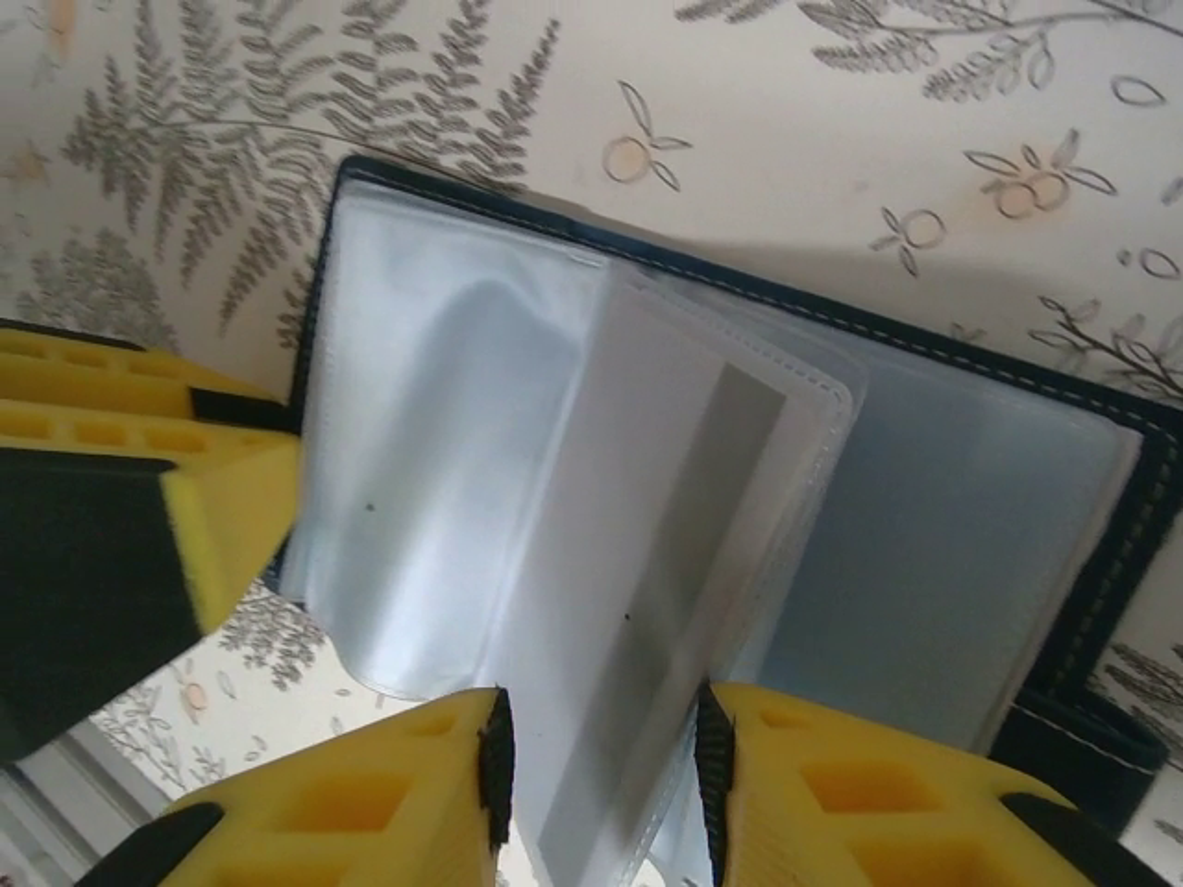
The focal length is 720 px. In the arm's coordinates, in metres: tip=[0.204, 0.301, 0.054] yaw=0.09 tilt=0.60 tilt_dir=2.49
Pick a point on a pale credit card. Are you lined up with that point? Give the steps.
Pale credit card: pixel (609, 592)
Spot straight below the gripper: (643, 684)
Gap right in the picture ≈ -0.008 m
Gap up in the picture ≈ 0.011 m
Picture right, in the arm's axes = (cos(yaw), sin(yaw)) = (cos(0.09), sin(0.09)) = (0.996, 0.090)
Picture up, in the arm's axes = (-sin(yaw), cos(yaw)) = (-0.090, 0.996)
Move = gap right × picture right + gap up × picture up = -0.008 × (0.996, 0.090) + 0.011 × (-0.090, 0.996) = (-0.009, 0.010) m
Goal = tip + move = (0.204, 0.301) + (-0.009, 0.010) = (0.195, 0.311) m
Length of the move = √((-0.009)² + 0.010²) = 0.013 m
Lined up (within 0.02 m)? 0.013 < 0.02, so yes
